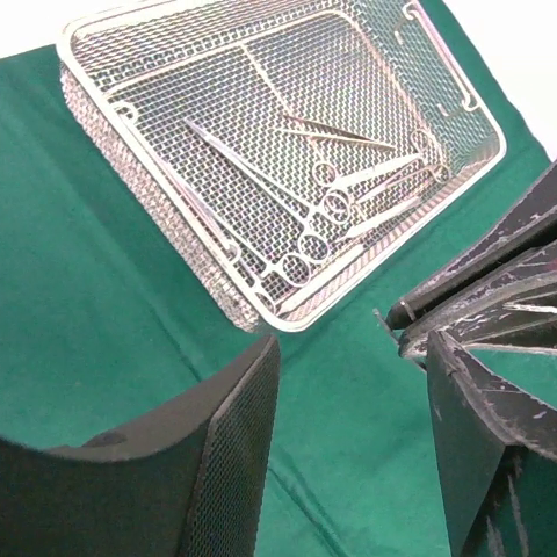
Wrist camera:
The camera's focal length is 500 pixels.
Q1. gap between jaw tips and the green cloth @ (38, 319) in mm? Leave out the unit.
A1. 265

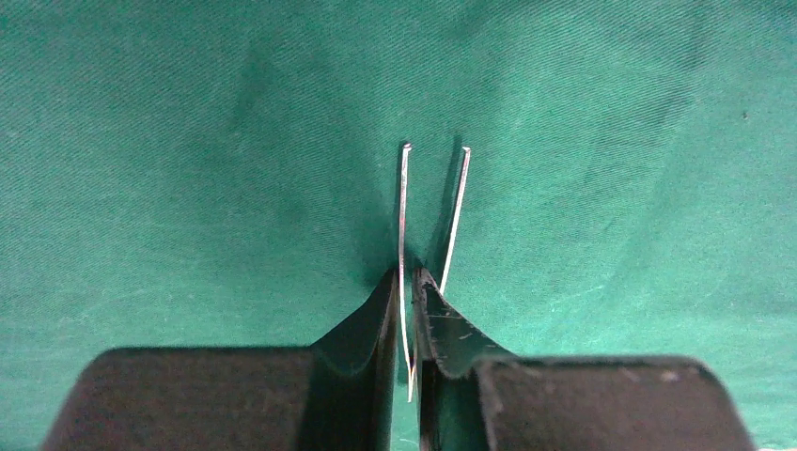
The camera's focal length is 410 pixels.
Q2. gap between jaw tips and the green cloth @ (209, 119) in mm? Leave out the unit.
A2. 82

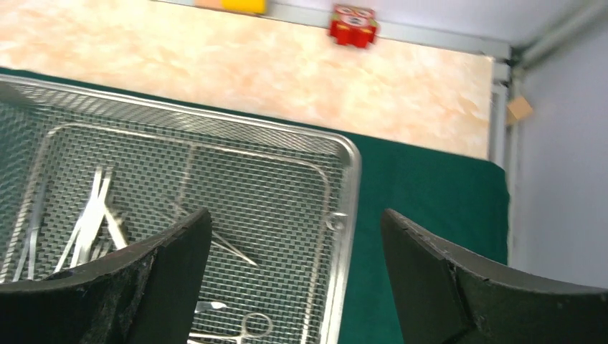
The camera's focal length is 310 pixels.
Q3. gap between jaw tips and the dark green cloth @ (444, 188) in mm? Leave out the unit.
A3. 247

